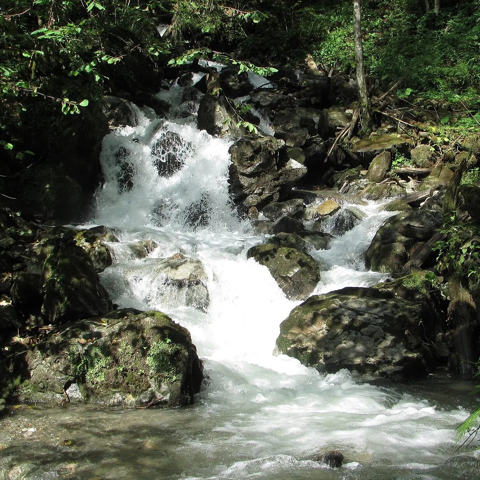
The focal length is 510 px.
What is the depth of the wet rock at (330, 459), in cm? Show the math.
Edges: (320, 458), (343, 458)
Physical size ≈ 19.5 cm
Size in the image = 343 − 320 = 23 px
Distance = focal length × physical size / size in the image = 510 × 19.5 / 23 = 432.4 cm
